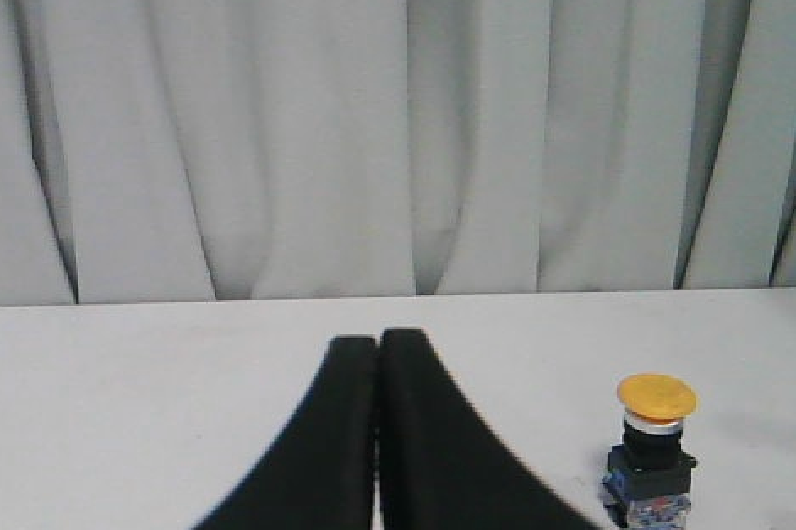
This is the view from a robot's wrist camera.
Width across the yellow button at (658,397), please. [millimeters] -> Close to 37 mm.
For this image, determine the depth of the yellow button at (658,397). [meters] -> Approximately 0.419 m.
